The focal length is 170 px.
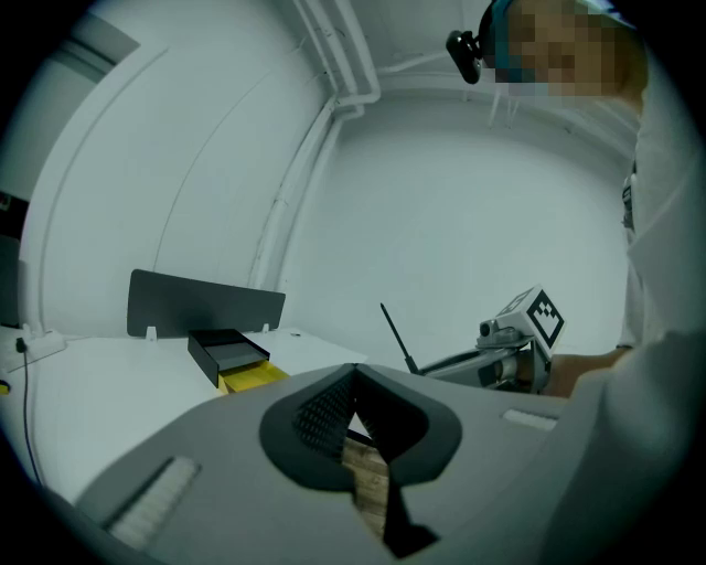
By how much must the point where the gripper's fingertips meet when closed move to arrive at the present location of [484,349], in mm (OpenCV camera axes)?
(156, 31, 59)

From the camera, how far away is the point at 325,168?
1.299m

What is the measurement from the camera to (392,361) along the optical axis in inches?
38.56

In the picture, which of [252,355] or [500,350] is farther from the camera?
[252,355]

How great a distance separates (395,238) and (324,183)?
0.805m

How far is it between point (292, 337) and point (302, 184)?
1.127m

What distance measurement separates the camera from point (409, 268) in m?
1.030

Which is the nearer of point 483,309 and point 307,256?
point 483,309

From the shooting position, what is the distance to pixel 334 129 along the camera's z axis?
1241 millimetres

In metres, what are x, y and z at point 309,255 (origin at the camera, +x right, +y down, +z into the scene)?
(-0.347, -0.206, 1.259)

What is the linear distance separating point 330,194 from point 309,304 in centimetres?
90.9

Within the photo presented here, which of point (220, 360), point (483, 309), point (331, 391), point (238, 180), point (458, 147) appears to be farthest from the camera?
point (458, 147)

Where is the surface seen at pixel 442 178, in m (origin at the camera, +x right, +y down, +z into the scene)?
(0.659, -0.773, 1.035)

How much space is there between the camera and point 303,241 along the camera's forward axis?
4.082ft

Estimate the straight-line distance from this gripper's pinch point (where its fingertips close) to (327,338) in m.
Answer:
1.092

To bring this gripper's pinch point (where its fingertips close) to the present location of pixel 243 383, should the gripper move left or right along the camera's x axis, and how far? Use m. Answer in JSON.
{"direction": "left", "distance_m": 0.350}

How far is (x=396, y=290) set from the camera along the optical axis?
1038 mm

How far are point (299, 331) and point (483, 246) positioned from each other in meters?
1.395

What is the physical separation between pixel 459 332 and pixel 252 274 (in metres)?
1.293

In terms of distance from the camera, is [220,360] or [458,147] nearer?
[220,360]

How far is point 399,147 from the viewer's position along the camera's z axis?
118.9 centimetres

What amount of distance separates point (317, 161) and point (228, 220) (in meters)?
0.901

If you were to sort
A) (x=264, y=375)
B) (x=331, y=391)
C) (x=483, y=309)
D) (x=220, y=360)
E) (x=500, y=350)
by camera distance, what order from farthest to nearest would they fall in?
(x=483, y=309) > (x=264, y=375) > (x=220, y=360) > (x=500, y=350) > (x=331, y=391)

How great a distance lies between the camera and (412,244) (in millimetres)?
1046

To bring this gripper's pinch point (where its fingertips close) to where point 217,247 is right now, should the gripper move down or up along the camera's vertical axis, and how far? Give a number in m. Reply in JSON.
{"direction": "up", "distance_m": 0.225}

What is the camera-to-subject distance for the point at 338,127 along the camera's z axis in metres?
1.254

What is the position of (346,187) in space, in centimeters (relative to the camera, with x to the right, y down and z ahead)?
(-5.9, -78.4, 126.3)
